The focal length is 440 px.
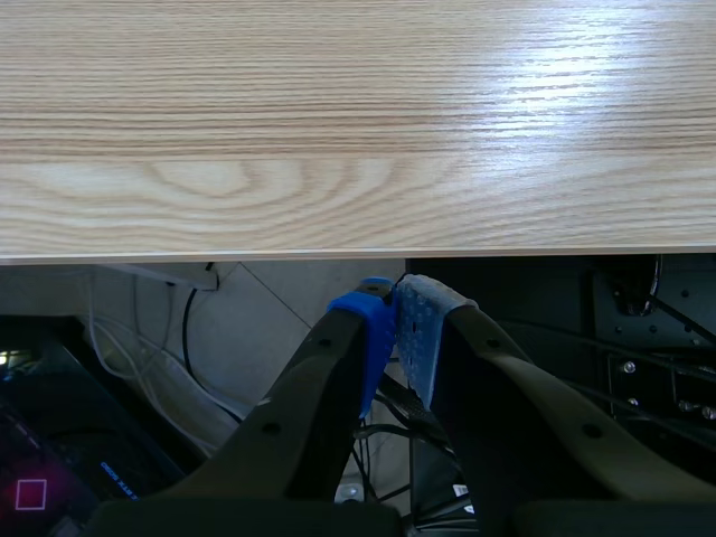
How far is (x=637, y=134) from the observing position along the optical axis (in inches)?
6.39

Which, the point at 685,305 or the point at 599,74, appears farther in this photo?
the point at 685,305

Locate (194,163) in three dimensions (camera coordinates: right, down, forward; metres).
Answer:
(-0.061, -0.042, 0.161)

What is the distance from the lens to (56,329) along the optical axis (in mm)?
832

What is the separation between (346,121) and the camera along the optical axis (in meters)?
0.163

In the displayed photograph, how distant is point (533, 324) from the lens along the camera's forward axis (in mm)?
388

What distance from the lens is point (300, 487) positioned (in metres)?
0.061

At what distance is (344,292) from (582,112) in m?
0.745

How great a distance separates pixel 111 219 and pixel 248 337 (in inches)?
29.70

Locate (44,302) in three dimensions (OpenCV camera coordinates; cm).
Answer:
(-65.4, 5.1, 89.8)

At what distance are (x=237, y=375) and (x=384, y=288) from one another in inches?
32.58

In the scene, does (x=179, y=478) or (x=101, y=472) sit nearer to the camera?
(x=101, y=472)

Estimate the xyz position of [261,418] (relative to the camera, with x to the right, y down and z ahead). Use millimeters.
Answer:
(-15, 22, 67)

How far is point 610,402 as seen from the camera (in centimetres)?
36.8

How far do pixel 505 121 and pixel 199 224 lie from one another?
11.8cm

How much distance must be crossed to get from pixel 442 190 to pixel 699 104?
4.07 inches

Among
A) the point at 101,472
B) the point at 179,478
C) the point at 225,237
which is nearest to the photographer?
the point at 225,237

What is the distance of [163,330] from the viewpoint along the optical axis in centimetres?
89.0

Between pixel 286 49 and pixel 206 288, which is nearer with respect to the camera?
pixel 286 49

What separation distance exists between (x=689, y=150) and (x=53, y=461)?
2.704 ft

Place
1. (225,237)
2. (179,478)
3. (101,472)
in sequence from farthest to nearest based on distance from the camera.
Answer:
1. (179,478)
2. (101,472)
3. (225,237)

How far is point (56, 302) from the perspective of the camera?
89.8cm

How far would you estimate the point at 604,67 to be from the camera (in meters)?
0.165
